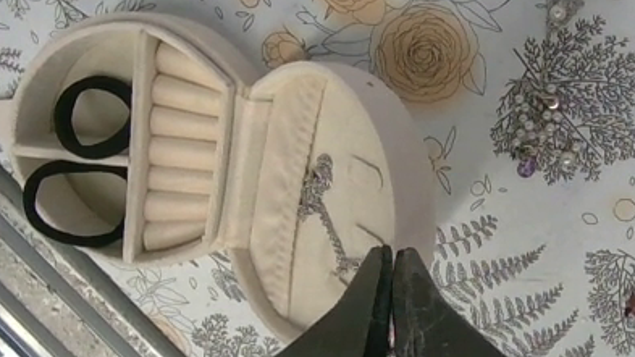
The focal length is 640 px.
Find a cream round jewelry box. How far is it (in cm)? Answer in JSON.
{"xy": [290, 172], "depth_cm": 22.9}
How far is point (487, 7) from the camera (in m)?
0.238
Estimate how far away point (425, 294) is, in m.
0.109
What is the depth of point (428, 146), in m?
0.255
